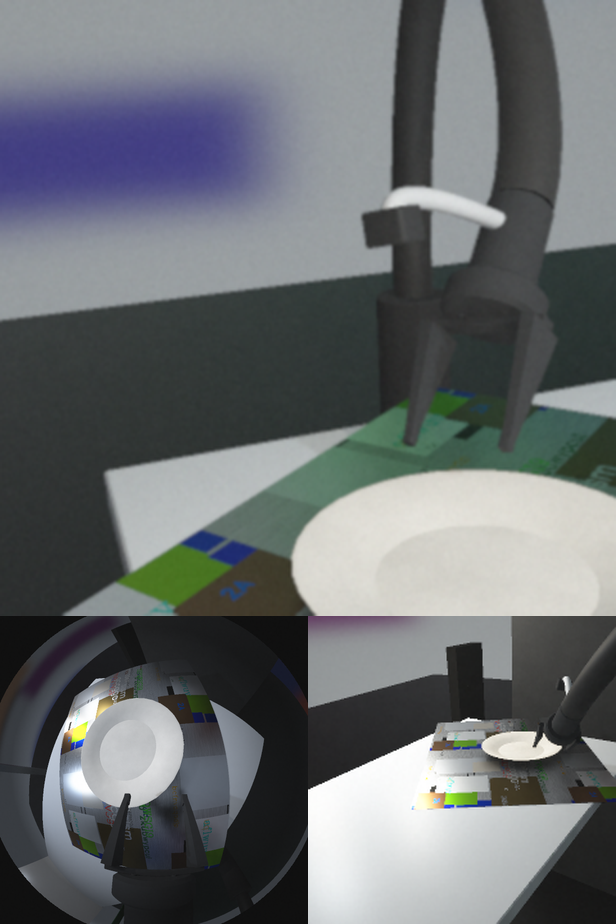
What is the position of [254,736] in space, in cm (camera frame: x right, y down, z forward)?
(21.5, -7.1, 14.0)

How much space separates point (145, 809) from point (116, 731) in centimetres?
16.3

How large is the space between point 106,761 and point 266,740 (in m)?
1.723

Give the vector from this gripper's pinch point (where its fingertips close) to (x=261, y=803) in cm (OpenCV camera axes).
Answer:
(130.3, 37.2, 60.9)

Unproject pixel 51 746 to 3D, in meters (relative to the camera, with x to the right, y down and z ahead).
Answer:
(-2.432, -0.541, 1.579)

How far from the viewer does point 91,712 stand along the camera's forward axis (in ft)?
0.743

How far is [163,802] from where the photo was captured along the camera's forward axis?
0.559 ft

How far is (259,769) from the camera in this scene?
78.7 centimetres

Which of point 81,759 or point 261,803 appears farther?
point 261,803

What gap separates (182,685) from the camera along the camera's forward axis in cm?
17.9

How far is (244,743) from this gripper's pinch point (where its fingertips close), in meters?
0.195

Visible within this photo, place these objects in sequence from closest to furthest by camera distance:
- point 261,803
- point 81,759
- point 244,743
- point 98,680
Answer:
point 244,743, point 81,759, point 98,680, point 261,803

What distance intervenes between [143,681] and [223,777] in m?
0.285

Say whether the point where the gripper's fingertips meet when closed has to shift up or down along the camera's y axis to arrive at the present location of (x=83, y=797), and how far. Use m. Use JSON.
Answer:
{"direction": "down", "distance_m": 0.032}

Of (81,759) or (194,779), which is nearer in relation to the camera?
(194,779)

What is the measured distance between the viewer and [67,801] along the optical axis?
0.730 feet

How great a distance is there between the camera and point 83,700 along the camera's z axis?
0.246m

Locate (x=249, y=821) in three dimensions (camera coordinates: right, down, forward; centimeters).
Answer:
(114.6, 60.7, 76.2)

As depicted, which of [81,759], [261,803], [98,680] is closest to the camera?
[81,759]

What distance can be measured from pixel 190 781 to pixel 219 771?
0.182 feet

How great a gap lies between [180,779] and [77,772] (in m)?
0.242

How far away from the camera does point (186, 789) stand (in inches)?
6.47

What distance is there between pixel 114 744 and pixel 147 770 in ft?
0.285

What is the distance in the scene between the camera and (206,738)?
0.163 meters

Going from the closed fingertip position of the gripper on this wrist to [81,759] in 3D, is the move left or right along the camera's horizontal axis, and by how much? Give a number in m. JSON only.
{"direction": "left", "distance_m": 0.162}

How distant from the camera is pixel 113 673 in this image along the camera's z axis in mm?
1358
